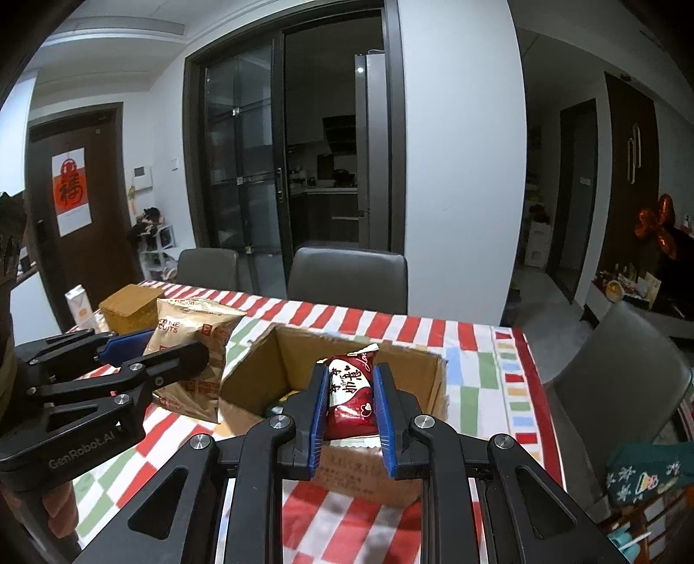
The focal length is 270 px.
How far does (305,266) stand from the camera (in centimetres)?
84.2

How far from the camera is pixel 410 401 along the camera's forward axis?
3.73 inches

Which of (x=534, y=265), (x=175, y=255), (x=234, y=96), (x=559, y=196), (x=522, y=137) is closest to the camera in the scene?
(x=522, y=137)

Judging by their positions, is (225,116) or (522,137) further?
(225,116)

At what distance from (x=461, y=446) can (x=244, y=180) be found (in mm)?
1905

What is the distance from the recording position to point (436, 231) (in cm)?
127.1

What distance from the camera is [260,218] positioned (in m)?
1.711

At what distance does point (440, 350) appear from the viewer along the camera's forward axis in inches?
21.29

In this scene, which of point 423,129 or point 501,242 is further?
point 501,242

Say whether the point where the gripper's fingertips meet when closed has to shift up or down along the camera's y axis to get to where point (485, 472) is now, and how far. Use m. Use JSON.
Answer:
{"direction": "down", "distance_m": 0.017}

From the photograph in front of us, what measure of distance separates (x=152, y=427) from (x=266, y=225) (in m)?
1.576

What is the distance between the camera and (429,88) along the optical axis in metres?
0.934

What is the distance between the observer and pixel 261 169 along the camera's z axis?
152.8 centimetres

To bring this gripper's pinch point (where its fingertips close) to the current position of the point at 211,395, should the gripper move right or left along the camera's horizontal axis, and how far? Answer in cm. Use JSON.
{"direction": "left", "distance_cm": 8.2}

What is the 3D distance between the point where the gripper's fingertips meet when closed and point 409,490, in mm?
188

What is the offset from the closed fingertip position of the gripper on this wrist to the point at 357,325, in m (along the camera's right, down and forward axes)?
(0.014, 0.027, 0.507)

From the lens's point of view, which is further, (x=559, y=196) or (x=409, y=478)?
(x=559, y=196)

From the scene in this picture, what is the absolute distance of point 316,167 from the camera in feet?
11.670

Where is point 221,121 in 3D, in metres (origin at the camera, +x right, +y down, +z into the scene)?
(-0.918, -1.254, 1.425)

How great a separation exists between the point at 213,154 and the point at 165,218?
0.749 meters

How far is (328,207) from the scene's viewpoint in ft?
11.316

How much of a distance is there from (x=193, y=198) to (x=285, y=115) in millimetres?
935

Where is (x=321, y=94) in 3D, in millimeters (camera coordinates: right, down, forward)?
(-402, -2752, 2820)

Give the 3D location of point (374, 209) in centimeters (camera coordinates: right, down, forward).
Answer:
(14.2, -52.8, 152.7)

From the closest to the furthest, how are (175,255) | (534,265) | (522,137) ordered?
(522,137) → (175,255) → (534,265)

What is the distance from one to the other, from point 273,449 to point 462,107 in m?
1.387

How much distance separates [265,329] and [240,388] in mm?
341
